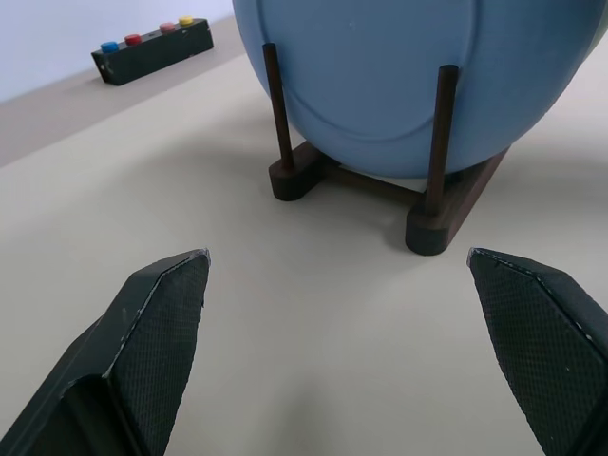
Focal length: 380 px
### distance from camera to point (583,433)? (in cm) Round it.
6 centimetres.

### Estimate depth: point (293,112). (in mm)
243 millimetres.

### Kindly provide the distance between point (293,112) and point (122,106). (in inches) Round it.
12 inches.

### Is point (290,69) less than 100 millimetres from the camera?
No.

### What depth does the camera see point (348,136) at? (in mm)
227 millimetres.

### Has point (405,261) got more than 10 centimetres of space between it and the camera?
Yes.

